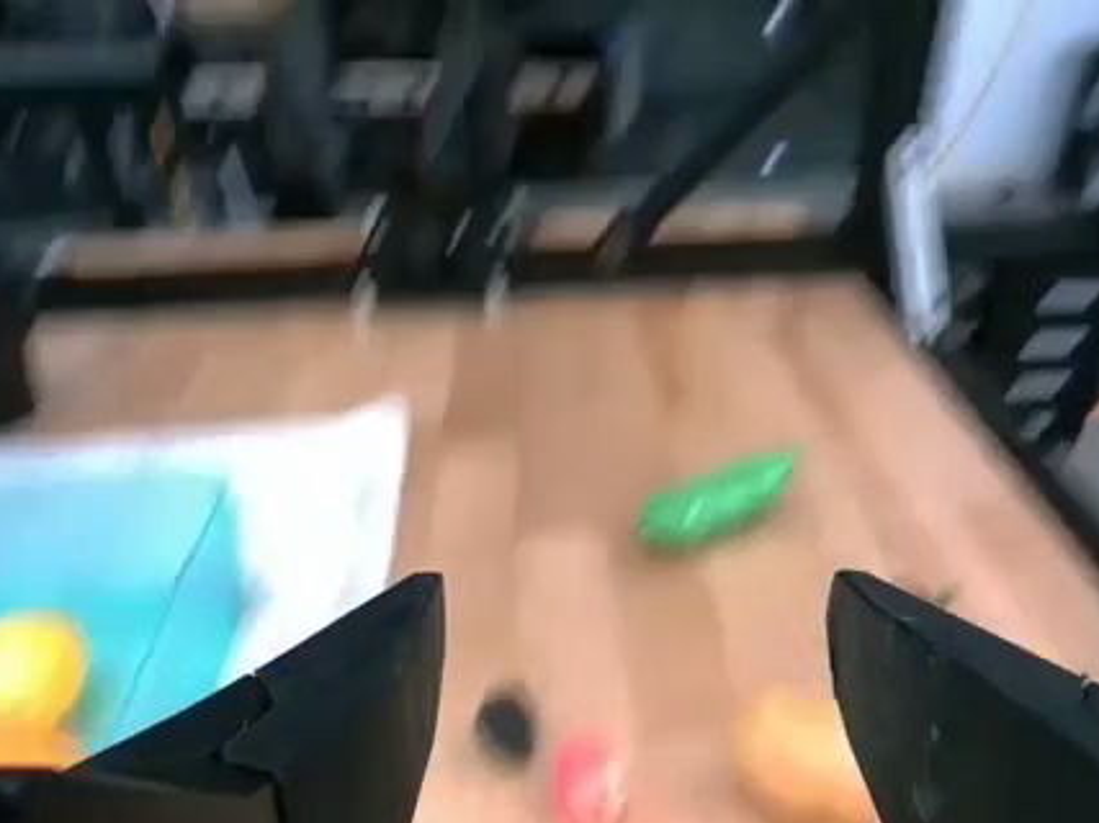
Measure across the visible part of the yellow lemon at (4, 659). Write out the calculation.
Physical size ≈ 4.3 cm
Edges: (2, 619), (9, 729)
Size in pixels = √((9 - 2)² + (729 - 619)²) = 110 px
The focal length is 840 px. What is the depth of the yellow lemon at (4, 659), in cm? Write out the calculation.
Depth = focal length · physical size / size in pixels = 840 · 4.3 / 110 = 32.8 cm
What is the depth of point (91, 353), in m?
0.620
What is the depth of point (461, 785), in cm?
32.1
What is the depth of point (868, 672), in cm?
9.4
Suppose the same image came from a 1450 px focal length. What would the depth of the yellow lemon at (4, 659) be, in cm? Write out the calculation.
Depth = focal length · physical size / size in pixels = 1450 · 4.3 / 110 = 56.7 cm
